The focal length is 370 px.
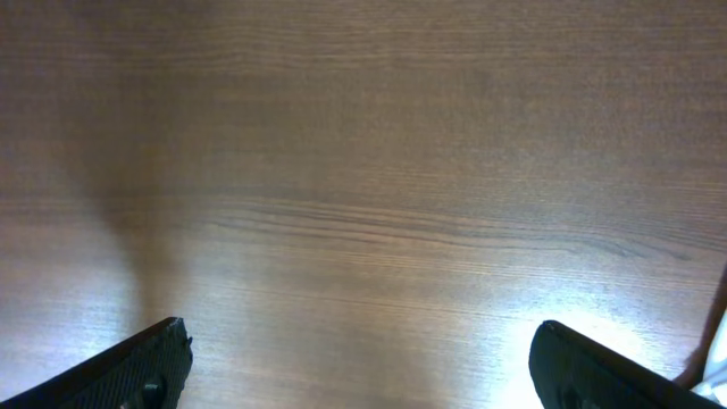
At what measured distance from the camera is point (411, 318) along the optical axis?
1.283ft

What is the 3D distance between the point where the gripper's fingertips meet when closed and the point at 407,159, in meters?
0.286

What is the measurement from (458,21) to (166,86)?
0.307m

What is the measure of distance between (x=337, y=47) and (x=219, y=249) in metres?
0.251

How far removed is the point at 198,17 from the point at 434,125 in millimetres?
266

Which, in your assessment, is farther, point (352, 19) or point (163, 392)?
point (352, 19)

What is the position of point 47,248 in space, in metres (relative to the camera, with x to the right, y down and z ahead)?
(-0.386, 0.055, 0.450)

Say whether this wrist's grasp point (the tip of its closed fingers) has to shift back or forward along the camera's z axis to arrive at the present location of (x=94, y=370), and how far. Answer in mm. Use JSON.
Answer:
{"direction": "back", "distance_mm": 30}

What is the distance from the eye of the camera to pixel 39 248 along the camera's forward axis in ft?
1.482

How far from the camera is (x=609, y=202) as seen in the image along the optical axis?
1.126 feet

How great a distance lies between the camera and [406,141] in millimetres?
364

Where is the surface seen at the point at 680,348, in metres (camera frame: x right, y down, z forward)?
(0.310, 0.140, 0.353)

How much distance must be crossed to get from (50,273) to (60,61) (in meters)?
0.255

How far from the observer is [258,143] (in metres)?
0.387

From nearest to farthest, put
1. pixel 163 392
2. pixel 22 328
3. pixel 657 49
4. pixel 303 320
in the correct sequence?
pixel 163 392 < pixel 657 49 < pixel 303 320 < pixel 22 328

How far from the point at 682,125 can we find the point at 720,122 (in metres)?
0.029

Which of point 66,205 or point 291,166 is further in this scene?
point 66,205

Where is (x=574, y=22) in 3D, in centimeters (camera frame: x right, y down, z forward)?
(19.1, -16.1, 32.5)

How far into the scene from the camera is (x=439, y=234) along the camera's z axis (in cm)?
37.3

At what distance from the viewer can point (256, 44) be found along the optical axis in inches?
14.62

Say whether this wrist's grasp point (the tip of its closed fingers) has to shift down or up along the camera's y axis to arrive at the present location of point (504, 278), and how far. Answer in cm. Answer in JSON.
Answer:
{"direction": "down", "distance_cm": 4.1}

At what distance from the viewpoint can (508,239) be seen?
36.3 centimetres

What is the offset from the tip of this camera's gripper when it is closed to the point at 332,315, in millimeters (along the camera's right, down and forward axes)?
(-30, 88, 310)

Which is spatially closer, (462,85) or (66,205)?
(462,85)

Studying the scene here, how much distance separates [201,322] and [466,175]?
34.3 cm

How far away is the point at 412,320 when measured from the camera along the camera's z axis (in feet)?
1.284

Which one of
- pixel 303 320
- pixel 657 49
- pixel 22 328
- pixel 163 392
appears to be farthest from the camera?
pixel 22 328
